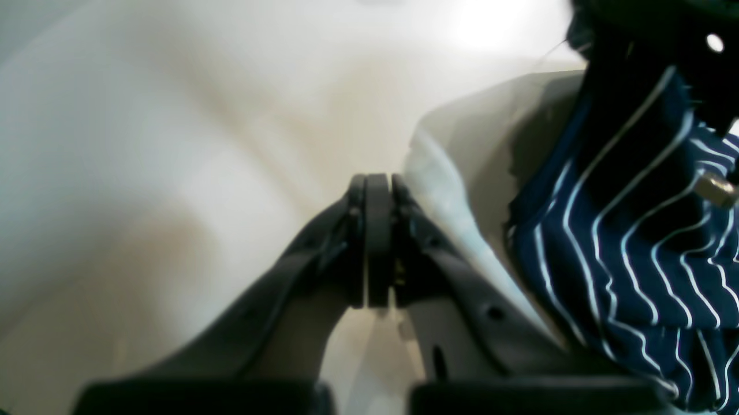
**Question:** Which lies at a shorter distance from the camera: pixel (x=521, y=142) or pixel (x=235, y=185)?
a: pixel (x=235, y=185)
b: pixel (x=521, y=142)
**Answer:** a

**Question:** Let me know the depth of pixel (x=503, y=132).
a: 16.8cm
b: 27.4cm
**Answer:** b

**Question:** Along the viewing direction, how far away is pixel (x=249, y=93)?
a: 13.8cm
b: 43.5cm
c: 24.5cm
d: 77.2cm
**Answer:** c

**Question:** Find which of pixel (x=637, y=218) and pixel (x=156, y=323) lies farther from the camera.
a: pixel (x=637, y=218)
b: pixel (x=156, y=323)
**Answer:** a

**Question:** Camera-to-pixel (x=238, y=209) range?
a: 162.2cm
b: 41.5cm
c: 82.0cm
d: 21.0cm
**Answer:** d

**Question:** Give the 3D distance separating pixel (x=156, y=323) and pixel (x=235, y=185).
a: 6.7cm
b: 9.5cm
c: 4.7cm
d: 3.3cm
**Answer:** b

